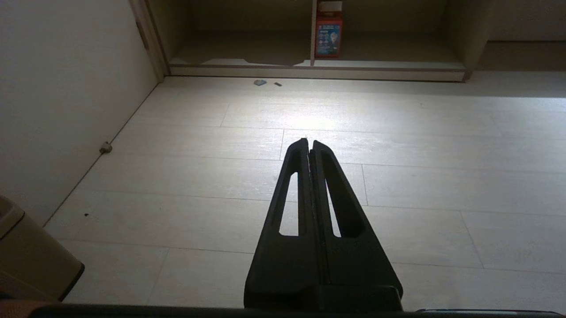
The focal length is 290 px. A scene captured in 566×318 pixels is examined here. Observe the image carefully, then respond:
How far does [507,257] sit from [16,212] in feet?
4.173

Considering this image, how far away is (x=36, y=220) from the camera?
2.940ft

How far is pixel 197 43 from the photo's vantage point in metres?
1.729

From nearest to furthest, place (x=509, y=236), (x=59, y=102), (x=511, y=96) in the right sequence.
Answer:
1. (x=509, y=236)
2. (x=59, y=102)
3. (x=511, y=96)

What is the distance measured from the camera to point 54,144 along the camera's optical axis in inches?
37.36

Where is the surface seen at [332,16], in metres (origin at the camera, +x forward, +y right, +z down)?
(1.470, 0.248, -0.751)

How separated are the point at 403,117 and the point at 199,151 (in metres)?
0.902

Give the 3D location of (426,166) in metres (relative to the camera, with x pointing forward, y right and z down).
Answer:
(1.068, 0.530, 0.016)

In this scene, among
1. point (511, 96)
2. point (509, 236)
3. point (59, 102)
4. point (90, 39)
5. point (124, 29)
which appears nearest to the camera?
point (509, 236)

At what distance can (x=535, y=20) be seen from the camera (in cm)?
172.2

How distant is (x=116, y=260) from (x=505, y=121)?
1592mm

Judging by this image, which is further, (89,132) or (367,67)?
(367,67)

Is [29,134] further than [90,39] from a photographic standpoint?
No

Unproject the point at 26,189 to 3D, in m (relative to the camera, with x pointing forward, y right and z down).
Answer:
(0.864, -0.788, 0.085)

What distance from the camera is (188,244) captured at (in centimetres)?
86.4

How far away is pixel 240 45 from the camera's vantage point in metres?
1.689

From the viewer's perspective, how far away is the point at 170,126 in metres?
1.275

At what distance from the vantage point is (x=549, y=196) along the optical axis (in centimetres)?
95.4

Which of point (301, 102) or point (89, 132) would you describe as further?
point (301, 102)

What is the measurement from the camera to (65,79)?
0.979 metres

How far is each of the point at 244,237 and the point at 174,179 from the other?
1.227 feet

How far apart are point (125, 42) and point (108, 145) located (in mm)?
475

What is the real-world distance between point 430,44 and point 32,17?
1795 mm
